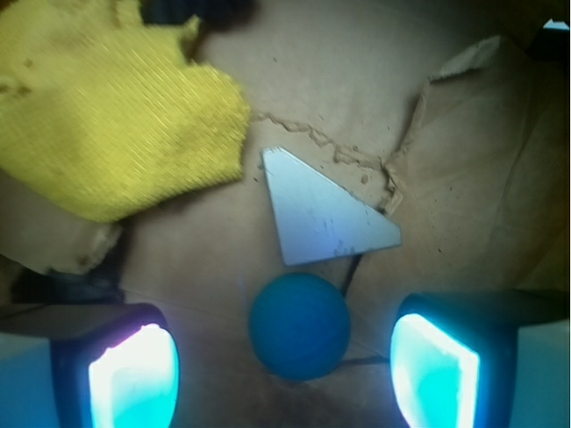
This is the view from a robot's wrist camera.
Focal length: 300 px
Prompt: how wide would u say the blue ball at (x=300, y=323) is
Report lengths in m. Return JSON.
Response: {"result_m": 0.041}

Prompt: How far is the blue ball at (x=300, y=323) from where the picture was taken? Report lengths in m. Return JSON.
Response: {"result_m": 0.112}

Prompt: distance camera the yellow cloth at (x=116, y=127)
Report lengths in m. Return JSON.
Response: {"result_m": 0.102}

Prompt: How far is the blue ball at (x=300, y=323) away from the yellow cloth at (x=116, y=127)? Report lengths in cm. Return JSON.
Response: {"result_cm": 9.9}

